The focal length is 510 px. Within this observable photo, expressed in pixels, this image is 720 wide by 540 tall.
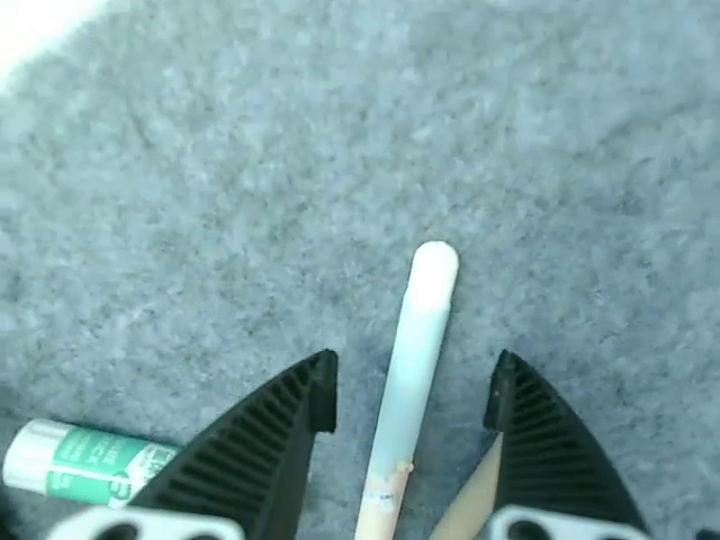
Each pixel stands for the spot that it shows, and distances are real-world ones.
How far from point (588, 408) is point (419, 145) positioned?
0.09 m

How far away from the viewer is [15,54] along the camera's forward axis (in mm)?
118

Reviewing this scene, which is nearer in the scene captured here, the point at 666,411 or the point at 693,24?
the point at 693,24

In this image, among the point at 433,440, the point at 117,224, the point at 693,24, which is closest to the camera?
the point at 693,24

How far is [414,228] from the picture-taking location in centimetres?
13.0

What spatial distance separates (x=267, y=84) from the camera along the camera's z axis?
118 mm

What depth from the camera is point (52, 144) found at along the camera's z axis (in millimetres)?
125

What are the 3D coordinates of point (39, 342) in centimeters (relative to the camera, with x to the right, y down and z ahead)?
(-9.6, 2.1, 14.7)

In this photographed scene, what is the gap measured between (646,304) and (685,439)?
4.9 cm

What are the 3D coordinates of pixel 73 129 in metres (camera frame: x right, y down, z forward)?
(-0.073, -0.034, 0.123)

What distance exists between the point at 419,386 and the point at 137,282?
0.268 ft

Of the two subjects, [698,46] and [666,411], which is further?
[666,411]

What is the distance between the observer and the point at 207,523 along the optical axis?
7.3 centimetres

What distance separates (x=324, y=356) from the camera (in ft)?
0.40

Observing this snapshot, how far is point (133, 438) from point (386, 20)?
139mm

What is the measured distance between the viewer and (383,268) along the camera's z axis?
5.29 inches

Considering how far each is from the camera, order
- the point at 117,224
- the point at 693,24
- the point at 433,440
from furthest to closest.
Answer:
the point at 433,440 > the point at 117,224 > the point at 693,24

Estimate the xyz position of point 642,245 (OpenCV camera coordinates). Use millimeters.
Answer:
(69, -6, 130)

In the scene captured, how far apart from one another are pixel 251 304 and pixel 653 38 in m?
0.12

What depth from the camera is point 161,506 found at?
7.9 centimetres

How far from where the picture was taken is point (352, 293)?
137 millimetres

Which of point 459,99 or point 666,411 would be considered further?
point 666,411

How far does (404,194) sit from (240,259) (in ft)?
0.15
